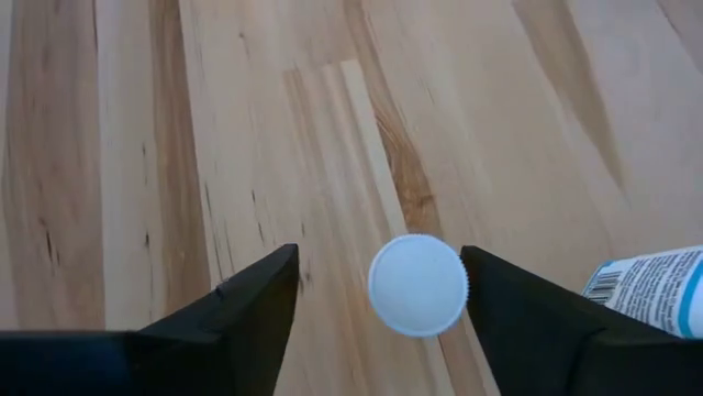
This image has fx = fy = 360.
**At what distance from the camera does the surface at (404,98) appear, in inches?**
7.4 inches

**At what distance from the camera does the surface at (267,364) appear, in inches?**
3.1 inches

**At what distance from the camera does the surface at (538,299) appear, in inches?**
2.8 inches

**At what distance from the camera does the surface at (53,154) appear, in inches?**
6.9 inches

